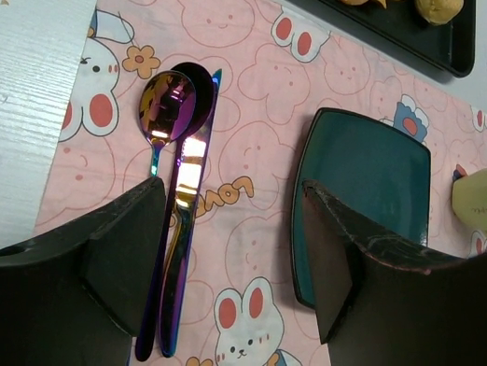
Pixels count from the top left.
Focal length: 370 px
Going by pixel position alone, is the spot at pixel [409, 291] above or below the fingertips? below
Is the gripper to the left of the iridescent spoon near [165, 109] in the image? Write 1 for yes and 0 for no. 0
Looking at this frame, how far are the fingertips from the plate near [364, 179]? approximately 23.9cm
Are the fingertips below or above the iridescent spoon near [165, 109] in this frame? below
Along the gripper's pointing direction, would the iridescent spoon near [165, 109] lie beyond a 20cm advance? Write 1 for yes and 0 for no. 0
